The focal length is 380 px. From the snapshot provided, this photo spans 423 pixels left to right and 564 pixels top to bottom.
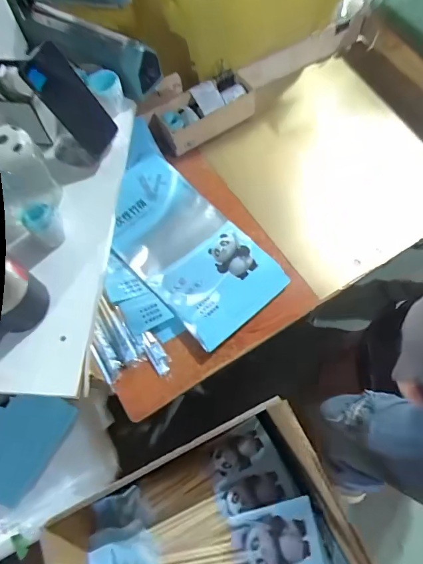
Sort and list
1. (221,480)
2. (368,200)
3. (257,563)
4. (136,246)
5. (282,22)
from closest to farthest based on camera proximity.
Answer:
(257,563) < (221,480) < (136,246) < (282,22) < (368,200)

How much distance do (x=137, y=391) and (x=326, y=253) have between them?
78.3cm

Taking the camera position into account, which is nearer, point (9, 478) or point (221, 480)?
point (221, 480)

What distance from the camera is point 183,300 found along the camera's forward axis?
660 mm

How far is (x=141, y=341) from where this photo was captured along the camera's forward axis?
25.01 inches

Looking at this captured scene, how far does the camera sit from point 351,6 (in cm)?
108.2

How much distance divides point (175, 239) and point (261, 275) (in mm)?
174

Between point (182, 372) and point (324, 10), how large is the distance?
0.845m

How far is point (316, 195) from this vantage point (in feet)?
3.413

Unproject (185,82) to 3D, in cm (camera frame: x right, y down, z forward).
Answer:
(-6.6, -51.2, 97.2)

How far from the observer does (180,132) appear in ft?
2.481

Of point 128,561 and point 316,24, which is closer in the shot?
point 128,561

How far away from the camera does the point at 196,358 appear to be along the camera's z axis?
0.636 m

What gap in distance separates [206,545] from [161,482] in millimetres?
133

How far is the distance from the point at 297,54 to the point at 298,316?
610 millimetres

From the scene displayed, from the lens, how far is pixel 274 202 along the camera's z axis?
1020 mm

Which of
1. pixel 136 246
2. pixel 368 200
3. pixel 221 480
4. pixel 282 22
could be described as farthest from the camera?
pixel 368 200

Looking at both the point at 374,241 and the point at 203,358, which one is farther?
the point at 374,241

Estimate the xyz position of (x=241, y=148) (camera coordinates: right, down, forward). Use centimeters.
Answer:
(6.6, -29.9, 84.9)

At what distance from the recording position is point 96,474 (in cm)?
71.2

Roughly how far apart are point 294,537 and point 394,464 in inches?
6.65

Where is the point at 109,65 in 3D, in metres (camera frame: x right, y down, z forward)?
(-0.186, -0.394, 0.688)

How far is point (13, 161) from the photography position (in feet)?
1.664
